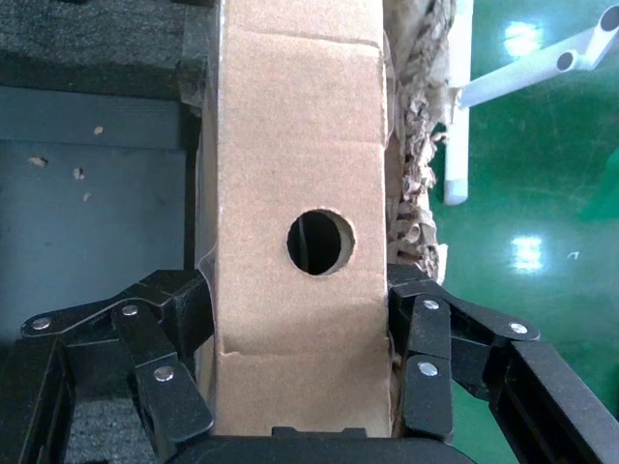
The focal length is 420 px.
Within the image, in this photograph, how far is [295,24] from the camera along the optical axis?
12.2 cm

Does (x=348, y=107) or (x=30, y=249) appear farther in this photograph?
(x=30, y=249)

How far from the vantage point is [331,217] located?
0.126 metres

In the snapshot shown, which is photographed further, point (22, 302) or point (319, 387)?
point (22, 302)

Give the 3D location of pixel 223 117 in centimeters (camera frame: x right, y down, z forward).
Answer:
(-2.4, -3.2, 11.6)

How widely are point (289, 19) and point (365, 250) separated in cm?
7.0

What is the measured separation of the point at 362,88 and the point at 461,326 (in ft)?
0.242

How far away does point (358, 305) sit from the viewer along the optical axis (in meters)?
0.125

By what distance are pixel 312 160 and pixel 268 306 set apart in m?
0.043

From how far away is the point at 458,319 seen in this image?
12.2 cm

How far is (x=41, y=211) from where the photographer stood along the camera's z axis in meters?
0.324

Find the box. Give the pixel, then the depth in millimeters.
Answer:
(296, 174), 121 millimeters

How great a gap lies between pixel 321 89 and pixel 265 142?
23 mm

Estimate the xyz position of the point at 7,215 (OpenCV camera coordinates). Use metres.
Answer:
(-0.243, -0.014, 0.317)

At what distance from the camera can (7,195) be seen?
1.037 ft

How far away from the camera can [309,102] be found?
0.122m

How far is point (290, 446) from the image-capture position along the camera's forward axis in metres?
0.069
